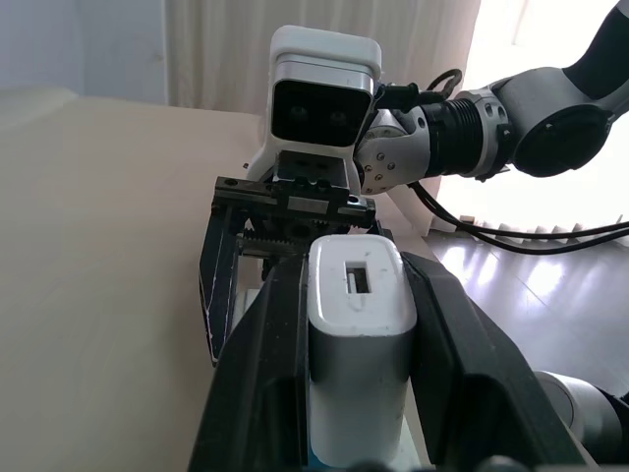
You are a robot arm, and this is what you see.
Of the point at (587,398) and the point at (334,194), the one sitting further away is the point at (587,398).
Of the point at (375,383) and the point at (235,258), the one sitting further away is the point at (235,258).
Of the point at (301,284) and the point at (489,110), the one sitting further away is the point at (489,110).
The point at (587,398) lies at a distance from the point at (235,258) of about 12.6in.
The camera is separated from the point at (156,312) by 7.8in.
